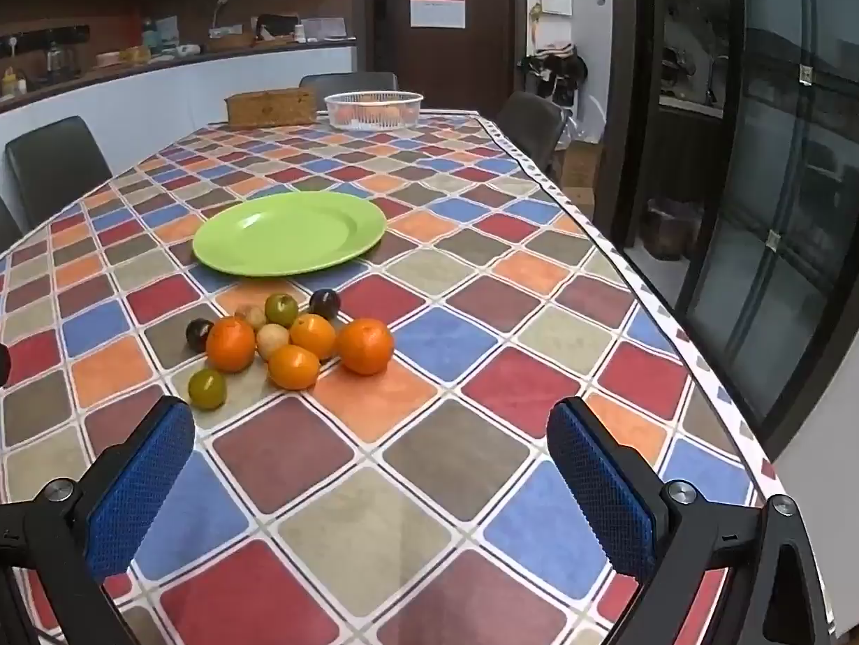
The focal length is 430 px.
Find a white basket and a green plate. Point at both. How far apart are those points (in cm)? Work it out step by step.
White basket: at (350, 109), depth ≈ 100.2 cm
Green plate: at (288, 232), depth ≈ 49.4 cm
Difference across the image ≈ 35.2 cm
Depth difference = 100.2 − 49.4 = 50.8 cm
Total distance = √(difference across the image² + depth difference²) = √(35.2² + 50.8²) = 61.8 cm
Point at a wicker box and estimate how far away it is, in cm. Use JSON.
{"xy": [281, 105], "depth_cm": 111.6}
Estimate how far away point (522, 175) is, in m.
0.70
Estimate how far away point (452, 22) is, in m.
2.24
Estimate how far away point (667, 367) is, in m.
0.28
